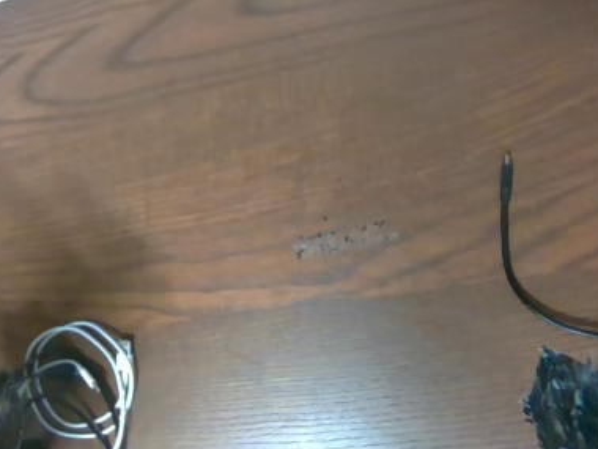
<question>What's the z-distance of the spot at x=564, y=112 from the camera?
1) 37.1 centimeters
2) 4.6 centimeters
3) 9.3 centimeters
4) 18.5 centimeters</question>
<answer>1</answer>
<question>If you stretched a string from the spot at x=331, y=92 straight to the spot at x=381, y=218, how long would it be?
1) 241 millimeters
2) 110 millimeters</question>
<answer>2</answer>
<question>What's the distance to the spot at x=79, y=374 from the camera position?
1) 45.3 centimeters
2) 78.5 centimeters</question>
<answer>1</answer>
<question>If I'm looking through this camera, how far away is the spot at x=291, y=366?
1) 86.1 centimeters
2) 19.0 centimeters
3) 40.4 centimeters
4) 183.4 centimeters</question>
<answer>3</answer>
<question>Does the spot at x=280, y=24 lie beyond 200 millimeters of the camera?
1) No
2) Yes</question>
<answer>2</answer>
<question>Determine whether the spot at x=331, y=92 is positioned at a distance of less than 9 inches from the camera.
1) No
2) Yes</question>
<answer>1</answer>
